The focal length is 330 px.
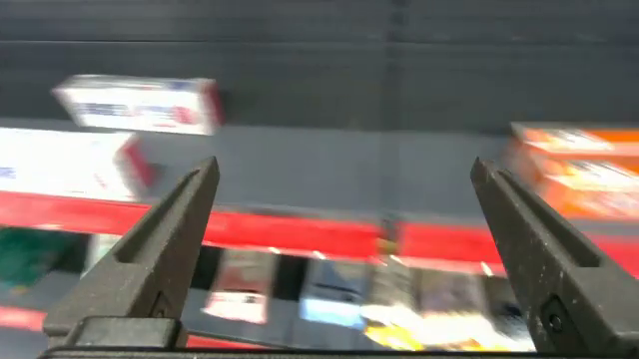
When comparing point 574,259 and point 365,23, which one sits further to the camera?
point 365,23

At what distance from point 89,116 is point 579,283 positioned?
0.52 metres

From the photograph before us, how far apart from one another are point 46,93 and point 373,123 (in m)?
0.55

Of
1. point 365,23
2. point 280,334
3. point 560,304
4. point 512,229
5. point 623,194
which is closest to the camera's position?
point 560,304

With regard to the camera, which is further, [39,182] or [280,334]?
[280,334]

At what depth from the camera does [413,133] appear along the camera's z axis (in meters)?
0.41

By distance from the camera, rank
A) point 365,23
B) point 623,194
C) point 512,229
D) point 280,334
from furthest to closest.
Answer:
point 280,334, point 365,23, point 623,194, point 512,229

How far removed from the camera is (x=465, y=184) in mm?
345

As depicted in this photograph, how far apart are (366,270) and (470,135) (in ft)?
1.38

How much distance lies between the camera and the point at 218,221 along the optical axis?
0.34 metres

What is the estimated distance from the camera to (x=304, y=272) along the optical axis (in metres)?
0.74

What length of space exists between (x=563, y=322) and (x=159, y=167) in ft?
1.33

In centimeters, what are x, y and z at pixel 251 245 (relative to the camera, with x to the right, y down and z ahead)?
(-7.2, 7.0, 34.3)

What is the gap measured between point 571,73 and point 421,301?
0.49 meters

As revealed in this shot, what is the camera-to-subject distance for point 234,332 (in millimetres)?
652

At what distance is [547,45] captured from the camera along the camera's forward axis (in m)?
0.48

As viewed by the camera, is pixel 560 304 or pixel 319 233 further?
pixel 319 233

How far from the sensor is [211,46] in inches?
20.62

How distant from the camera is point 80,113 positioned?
42.8 centimetres

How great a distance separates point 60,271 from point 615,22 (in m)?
1.13

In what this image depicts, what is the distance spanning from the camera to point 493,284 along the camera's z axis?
676mm

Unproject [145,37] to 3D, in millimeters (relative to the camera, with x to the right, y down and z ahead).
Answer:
(-284, -230, 528)

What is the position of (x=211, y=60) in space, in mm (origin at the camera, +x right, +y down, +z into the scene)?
(-180, -196, 538)
